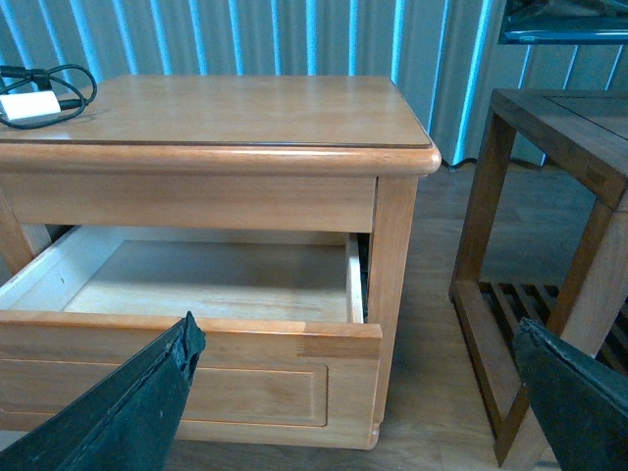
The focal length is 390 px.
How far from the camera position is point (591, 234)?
0.383 metres

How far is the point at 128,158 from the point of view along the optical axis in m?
0.347

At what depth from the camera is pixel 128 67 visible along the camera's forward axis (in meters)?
1.578

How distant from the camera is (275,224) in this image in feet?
1.273

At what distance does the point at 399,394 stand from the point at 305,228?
17.74 inches

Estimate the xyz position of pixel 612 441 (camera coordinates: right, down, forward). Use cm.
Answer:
(5.4, 3.7, 7.1)

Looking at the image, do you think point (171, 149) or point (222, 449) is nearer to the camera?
point (171, 149)

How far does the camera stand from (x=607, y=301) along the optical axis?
40.1cm

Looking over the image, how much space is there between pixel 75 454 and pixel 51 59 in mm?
1981

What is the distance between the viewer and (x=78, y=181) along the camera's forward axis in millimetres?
374

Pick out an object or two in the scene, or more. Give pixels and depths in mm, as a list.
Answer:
- charger (34,101): 378 mm
- darker wooden side table (583,273): 395 mm
- drawer (197,280): 502 mm

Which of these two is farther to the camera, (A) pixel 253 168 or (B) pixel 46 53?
(B) pixel 46 53

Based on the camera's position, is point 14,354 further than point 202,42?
No

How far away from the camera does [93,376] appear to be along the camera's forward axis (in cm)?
31.4

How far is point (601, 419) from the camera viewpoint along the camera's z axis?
0.239 ft

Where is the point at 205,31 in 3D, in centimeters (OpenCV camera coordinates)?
(-42.0, -80.2, 149.1)

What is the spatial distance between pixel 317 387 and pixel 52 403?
233 millimetres

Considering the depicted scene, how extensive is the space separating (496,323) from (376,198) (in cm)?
53.9
